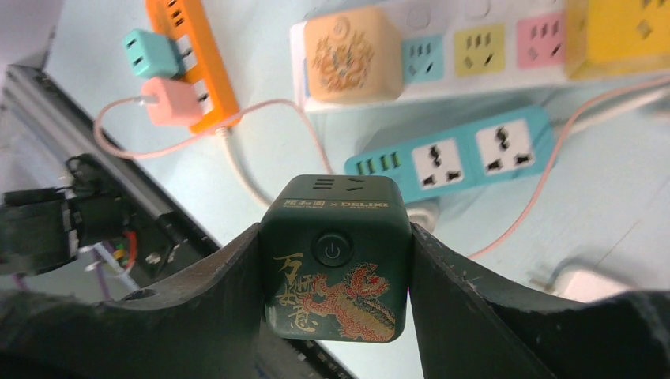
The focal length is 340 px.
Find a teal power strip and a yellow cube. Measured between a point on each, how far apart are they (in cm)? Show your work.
Teal power strip: at (491, 150), depth: about 25.0 cm
Yellow cube: at (352, 39), depth: about 21.9 cm
Gap across the image: about 12.4 cm
Depth gap = 25.0 - 21.9 = 3.1 cm
Distance = sqrt(gap across the image^2 + depth gap^2) = sqrt(12.4^2 + 3.1^2) = 12.8 cm
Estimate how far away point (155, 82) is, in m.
0.313
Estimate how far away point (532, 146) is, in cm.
23.9
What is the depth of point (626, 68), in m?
0.187
